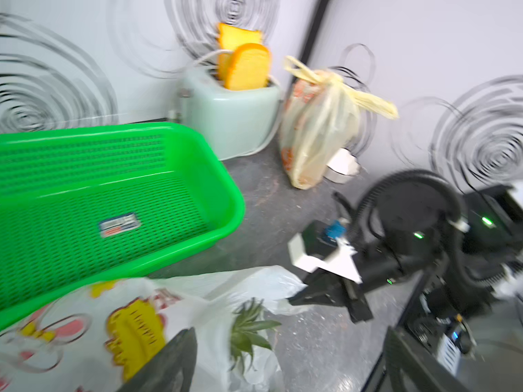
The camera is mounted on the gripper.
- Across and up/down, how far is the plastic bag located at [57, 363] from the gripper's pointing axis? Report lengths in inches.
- You'd move 7.4 in to the left and 4.0 in down.
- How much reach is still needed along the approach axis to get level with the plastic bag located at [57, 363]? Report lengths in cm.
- Close to 5.0 cm.
